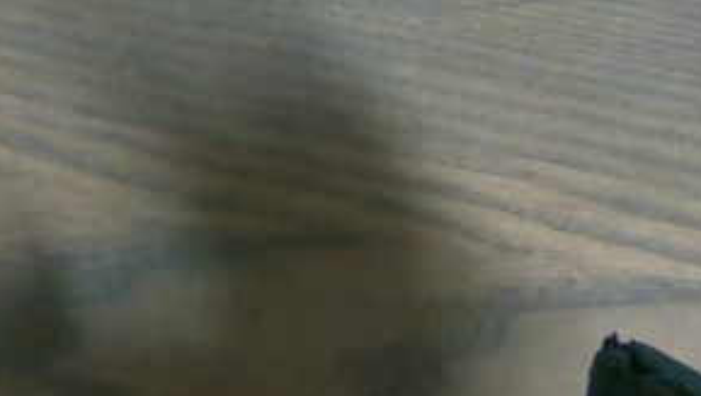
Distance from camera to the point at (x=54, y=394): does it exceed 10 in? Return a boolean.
false
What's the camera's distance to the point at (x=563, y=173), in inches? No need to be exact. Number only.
9
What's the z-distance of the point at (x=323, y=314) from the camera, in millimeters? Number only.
197
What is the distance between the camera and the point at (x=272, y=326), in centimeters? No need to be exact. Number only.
19
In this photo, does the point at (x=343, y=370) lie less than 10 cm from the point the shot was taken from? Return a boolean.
false
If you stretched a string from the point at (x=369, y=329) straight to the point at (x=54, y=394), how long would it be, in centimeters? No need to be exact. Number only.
8
